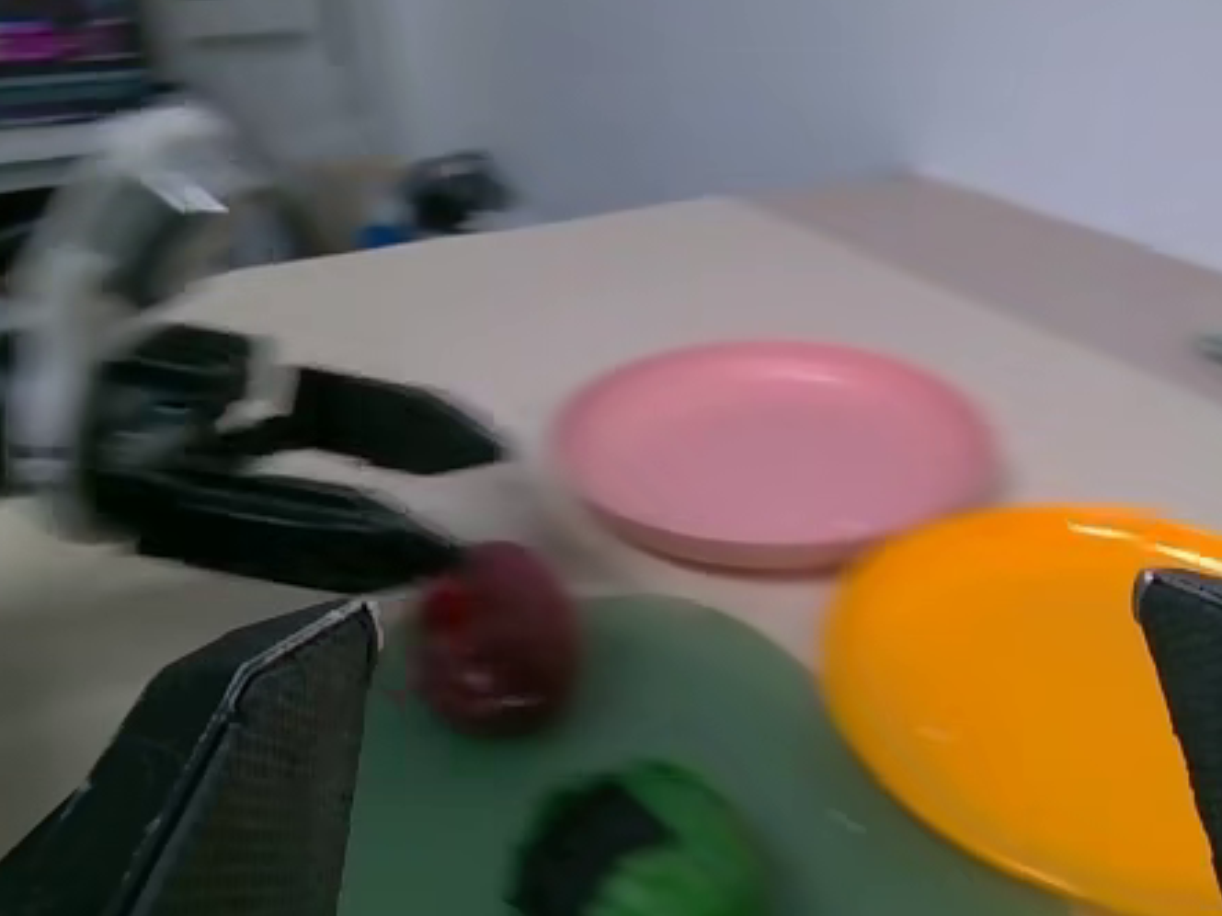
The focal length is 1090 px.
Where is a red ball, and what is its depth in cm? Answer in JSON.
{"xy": [497, 635], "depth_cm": 31.8}
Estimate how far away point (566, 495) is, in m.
0.472
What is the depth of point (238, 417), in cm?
31.4
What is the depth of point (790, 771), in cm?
32.6
